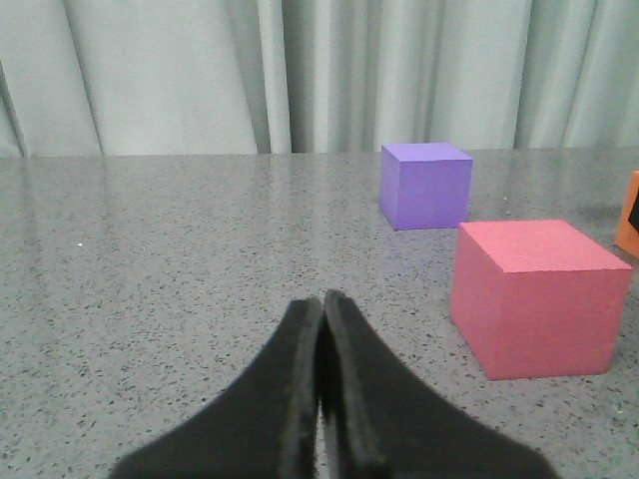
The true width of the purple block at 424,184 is eight centimetres.
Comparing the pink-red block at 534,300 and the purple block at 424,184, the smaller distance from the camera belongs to the pink-red block.
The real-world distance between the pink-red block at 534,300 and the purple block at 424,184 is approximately nineteen centimetres.
